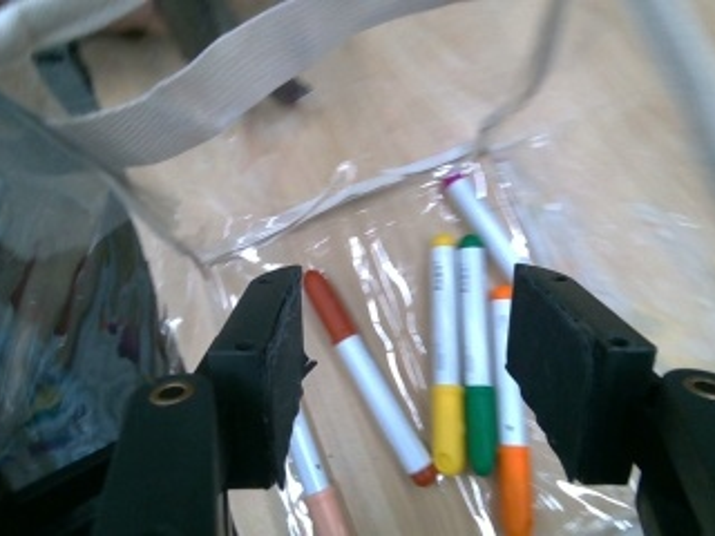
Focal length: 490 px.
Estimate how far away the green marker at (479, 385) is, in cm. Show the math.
True size ≈ 13.3 cm
Edge pixels: (471, 235), (484, 474)
Size in pixels = √((484 - 471)² + (474 - 235)²) = 239 px
Depth = focal length · true size / size in pixels = 490 · 13.3 / 239 = 27.3 cm
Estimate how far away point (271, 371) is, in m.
0.074
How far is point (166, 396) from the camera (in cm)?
6.8
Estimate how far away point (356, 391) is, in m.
0.279
